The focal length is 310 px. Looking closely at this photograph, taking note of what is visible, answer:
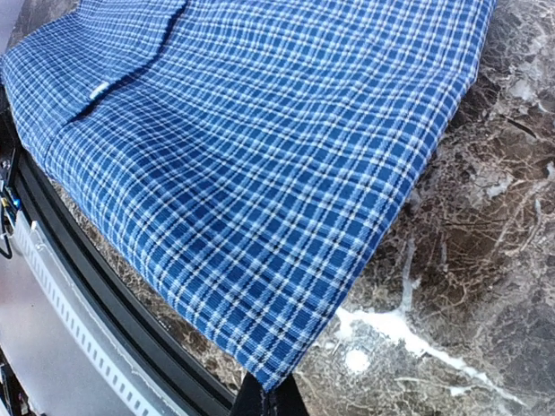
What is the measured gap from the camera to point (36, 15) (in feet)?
0.966

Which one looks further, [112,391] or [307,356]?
[112,391]

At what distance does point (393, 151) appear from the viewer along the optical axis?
0.105 meters

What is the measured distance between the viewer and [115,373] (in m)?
0.231

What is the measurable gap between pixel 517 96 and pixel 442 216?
72 mm

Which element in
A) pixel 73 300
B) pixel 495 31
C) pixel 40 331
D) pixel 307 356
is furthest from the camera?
pixel 40 331

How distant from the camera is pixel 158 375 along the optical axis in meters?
0.210

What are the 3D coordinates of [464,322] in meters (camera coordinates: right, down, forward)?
(0.093, 0.057, 0.126)

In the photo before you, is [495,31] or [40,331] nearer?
[495,31]

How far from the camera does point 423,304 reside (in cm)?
13.5

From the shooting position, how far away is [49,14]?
27.2cm

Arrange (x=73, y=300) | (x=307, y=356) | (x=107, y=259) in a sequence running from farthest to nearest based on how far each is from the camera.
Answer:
1. (x=73, y=300)
2. (x=107, y=259)
3. (x=307, y=356)

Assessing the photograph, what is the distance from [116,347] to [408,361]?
0.232 meters

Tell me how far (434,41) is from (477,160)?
0.058 m

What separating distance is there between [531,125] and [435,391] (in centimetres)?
14.4

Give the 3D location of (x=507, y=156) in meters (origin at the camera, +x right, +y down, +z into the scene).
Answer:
(0.108, -0.024, 0.115)

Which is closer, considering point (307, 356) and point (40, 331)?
point (307, 356)

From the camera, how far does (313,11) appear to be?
13.6 cm

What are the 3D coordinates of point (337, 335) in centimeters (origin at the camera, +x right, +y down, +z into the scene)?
(3.2, 6.8, 15.3)

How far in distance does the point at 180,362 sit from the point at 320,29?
23.3cm

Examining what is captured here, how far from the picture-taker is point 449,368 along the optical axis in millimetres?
129

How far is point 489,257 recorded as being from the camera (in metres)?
0.121

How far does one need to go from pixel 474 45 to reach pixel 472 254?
94 millimetres
